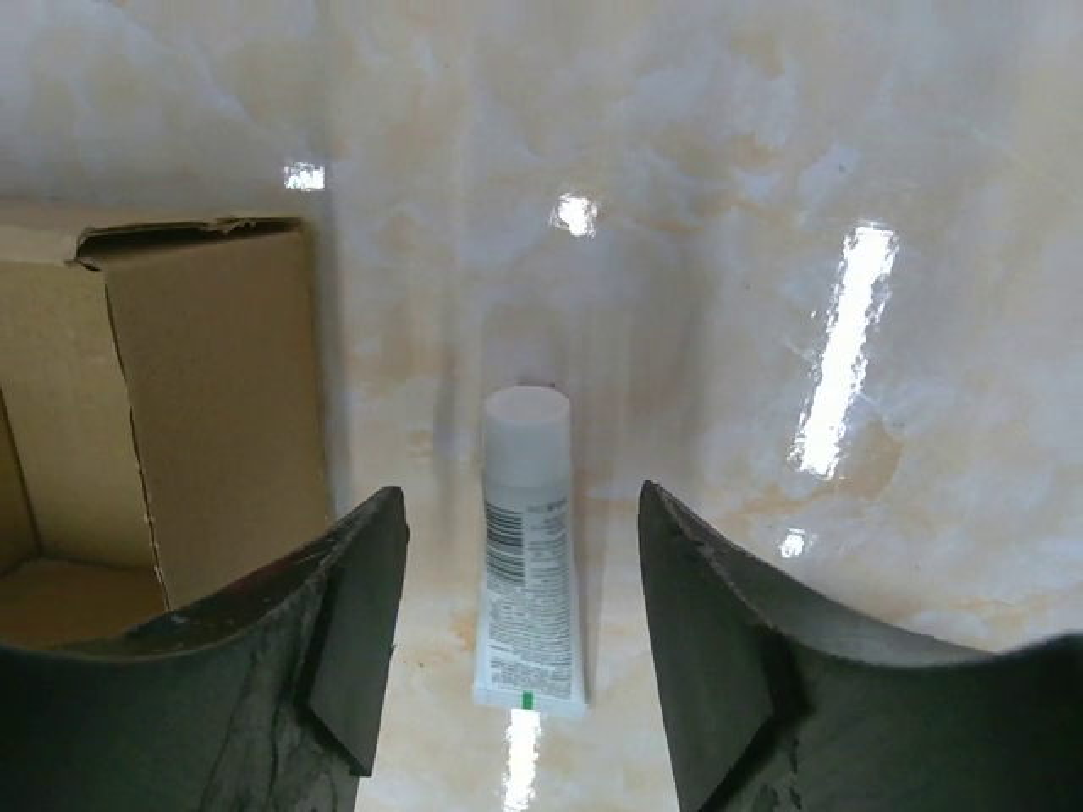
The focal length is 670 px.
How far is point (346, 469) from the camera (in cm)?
17.7
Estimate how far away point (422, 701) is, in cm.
20.1
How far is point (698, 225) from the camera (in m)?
0.141
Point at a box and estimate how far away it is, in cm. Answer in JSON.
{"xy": [203, 389], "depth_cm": 12.3}
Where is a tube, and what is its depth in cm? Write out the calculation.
Location: (532, 550)
Edge pixels: (484, 549), (572, 549)
Apparent size = 572 − 484 = 88 px
Real size ≈ 2.2 cm
Depth = focal length × real size / apparent size = 670 × 2.2 / 88 = 16.8 cm
